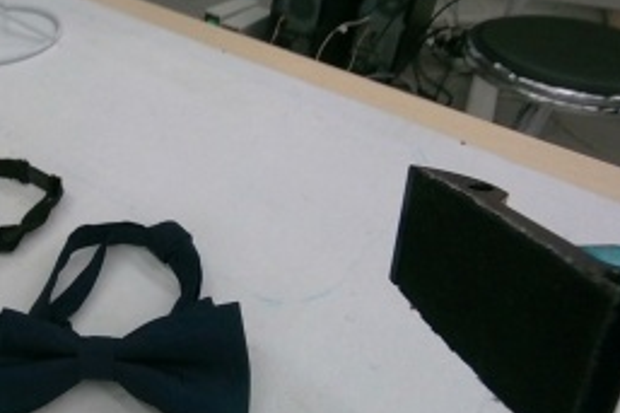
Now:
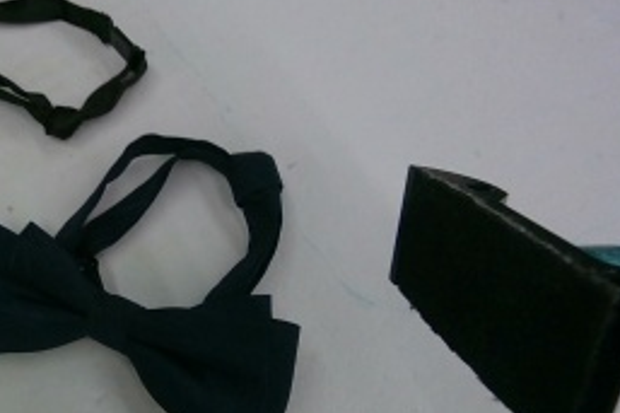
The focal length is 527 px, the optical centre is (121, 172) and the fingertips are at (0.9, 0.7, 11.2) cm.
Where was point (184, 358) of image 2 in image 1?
[164, 361]
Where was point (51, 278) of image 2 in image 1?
[36, 337]
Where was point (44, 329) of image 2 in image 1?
[41, 381]
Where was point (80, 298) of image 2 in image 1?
[66, 344]
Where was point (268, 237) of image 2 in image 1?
[194, 268]
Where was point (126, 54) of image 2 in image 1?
[45, 185]
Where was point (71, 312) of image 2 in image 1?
[61, 358]
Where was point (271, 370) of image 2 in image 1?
[230, 343]
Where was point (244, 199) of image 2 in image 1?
[167, 252]
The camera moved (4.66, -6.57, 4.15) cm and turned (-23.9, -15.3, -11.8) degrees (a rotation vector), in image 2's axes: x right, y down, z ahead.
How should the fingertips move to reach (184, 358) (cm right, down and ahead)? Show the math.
In image 1: (164, 361)
Lens distortion: small
With the camera's turn undone = (164, 361) rotated by (23.9, 15.3, 11.8) degrees = (288, 157)
Shift in y = 157 − 358 = -201 px
Pixels from centre = 157 − 172 = -15 px
Depth = (focal length × move down − pixels from centre × move ahead) / shift = (527 × (-6.57) − (-15) × 4.15) / (-201) = (-3462.39 − (-62.25)) / (-201) = -3400.14 / (-201) = 16.9 cm
Right of the camera = (x − centre x) × depth / focal length = (184 − 121) × 16.9 / 527 = 2.0 cm
Down from the camera = (y − centre y) × depth / focal length = (358 − 172) × 16.9 / 527 = 6.0 cm
From the fingertips = (right, down, depth) − fingertips = (2.0, 6.0, 16.9) − (0.9, 0.7, 11.2) = (1.1, 5.3, 5.7) cm
Between the fingers? no
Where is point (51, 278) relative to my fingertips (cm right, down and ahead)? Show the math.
In image 1: (36, 337)
Lens distortion: small
With the camera's turn undone = (36, 337) rotated by (23.9, 15.3, 11.8) degrees = (171, 106)
Shift in y = 106 − 278 = -172 px
Pixels from centre = 106 − 172 = -66 px
Depth = (focal length × move down − pixels from centre × move ahead) / shift = (527 × (-6.57) − (-66) × 4.15) / (-172) = (-3462.39 − (-273.9)) / (-172) = -3188.49 / (-172) = 18.5 cm
Right of the camera = (x − centre x) × depth / focal length = (51 − 121) × 18.5 / 527 = -2.5 cm
Down from the camera = (y − centre y) × depth / focal length = (278 − 172) × 18.5 / 527 = 3.7 cm
From the fingertips = (right, down, depth) − fingertips = (-2.5, 3.7, 18.5) − (0.9, 0.7, 11.2) = (-3.4, 3.0, 7.3) cm
Between the fingers? no
